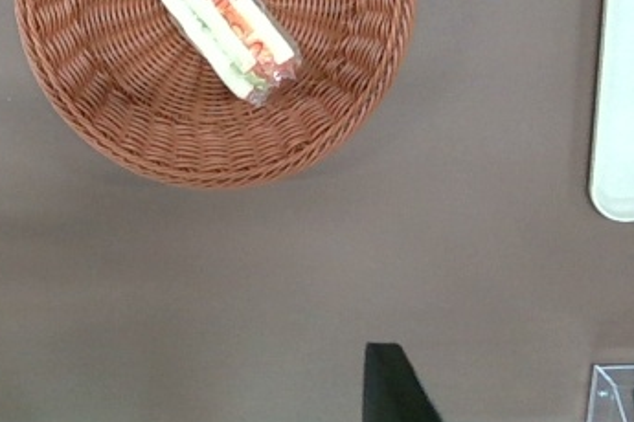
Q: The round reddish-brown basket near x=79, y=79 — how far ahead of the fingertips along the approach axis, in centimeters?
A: 40.6 centimeters
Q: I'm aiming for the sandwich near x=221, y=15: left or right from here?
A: right
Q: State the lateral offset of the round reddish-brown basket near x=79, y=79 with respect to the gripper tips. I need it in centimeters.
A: 9.0 centimeters to the left
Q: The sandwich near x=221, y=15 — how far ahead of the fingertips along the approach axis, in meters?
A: 0.337 meters
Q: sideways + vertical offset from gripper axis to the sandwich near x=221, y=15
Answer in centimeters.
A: 2.0 centimeters to the right, 7.2 centimeters up
